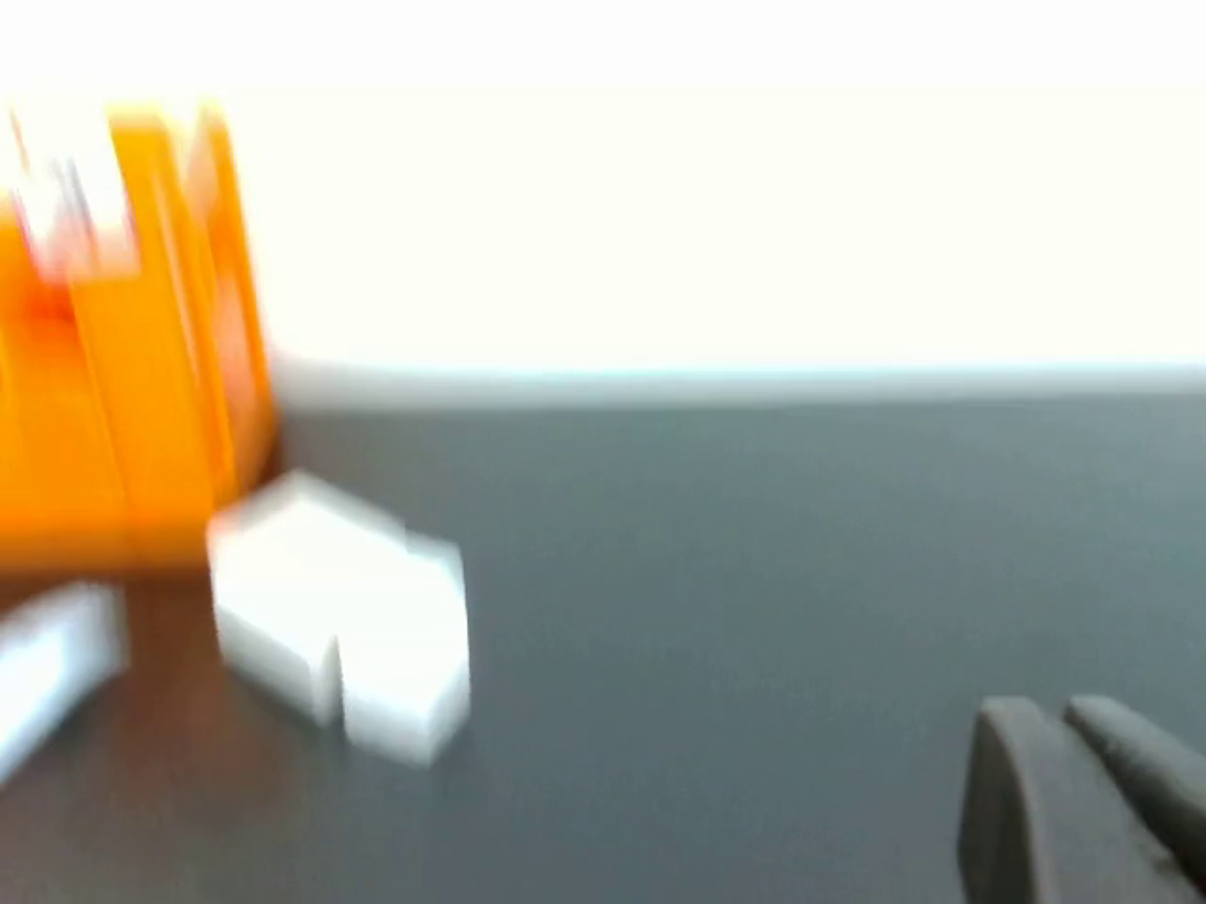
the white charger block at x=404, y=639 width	4 cm.
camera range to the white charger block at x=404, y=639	36 cm.
